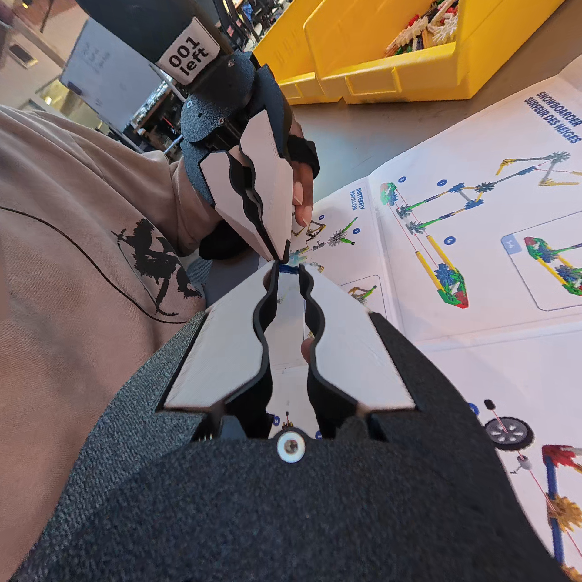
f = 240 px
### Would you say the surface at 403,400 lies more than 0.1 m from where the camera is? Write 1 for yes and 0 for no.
0

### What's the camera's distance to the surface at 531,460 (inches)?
The camera is 4.1 in from the surface at 531,460.

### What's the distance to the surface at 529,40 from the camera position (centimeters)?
It's 21.2 cm away.

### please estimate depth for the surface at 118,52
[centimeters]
About 210.4 cm.

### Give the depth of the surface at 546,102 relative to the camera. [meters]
The surface at 546,102 sits about 0.176 m away.

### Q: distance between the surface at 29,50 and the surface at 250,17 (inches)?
Around 142.5 in.

